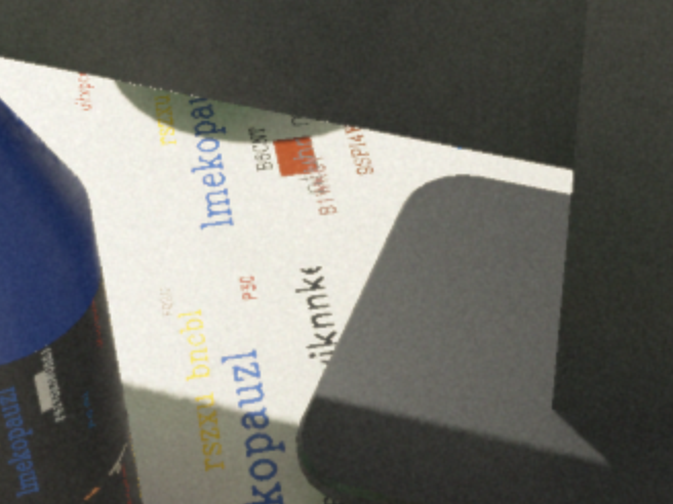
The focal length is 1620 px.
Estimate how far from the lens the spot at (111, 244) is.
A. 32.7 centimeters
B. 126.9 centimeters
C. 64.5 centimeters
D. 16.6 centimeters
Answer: C.
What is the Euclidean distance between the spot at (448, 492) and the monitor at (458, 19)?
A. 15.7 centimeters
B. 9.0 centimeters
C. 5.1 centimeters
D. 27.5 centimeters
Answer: A.
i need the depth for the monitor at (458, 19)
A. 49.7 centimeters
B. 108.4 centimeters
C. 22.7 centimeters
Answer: A.
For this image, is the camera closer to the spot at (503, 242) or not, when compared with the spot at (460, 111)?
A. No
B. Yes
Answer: A.
